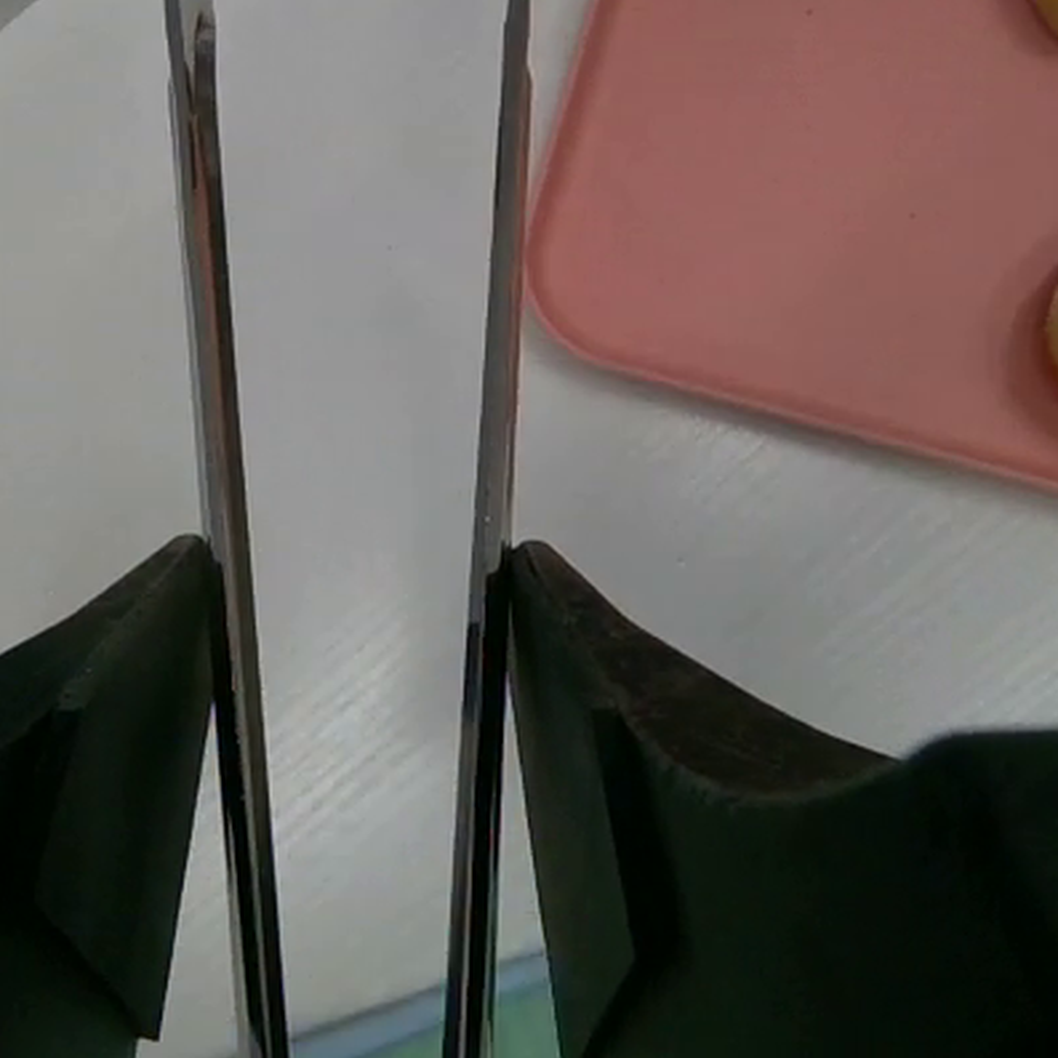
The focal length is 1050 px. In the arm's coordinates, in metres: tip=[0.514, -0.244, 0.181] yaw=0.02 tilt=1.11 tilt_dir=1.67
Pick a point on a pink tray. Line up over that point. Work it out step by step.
Pink tray: pixel (832, 163)
Going straight down, the gripper lands at: (465, 608)
Error right in the picture ≈ 0.111 m
Error up in the picture ≈ 0.127 m
Picture right, in the arm's axes = (cos(yaw), sin(yaw)) = (cos(0.02), sin(0.02)) = (1.000, 0.020)
Picture up, in the arm's axes = (-sin(yaw), cos(yaw)) = (-0.020, 1.000)
Move = error right · picture right + error up · picture up = 0.111 · (1.000, 0.020) + 0.127 · (-0.020, 1.000) = (0.108, 0.129) m
Target = tip + move = (0.514, -0.244) + (0.108, 0.129) = (0.622, -0.115) m
Length of the move = √(0.108² + 0.129²) = 0.168 m
Lined up before the move (within 0.02 m)? 0.168 ≥ 0.02, so no
